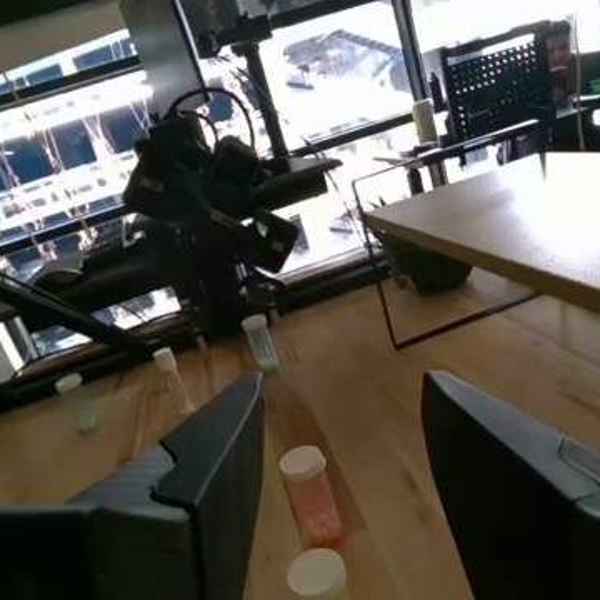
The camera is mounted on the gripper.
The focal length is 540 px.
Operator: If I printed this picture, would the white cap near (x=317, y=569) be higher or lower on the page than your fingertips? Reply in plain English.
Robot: In the picture, the white cap near (x=317, y=569) appears lower than the fingertips.
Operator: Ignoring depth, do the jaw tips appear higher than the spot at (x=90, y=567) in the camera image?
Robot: Yes.
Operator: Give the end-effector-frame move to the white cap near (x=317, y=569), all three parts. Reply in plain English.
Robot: 0.4 centimeters to the left, 14.2 centimeters down and 8.9 centimeters forward in the gripper frame.
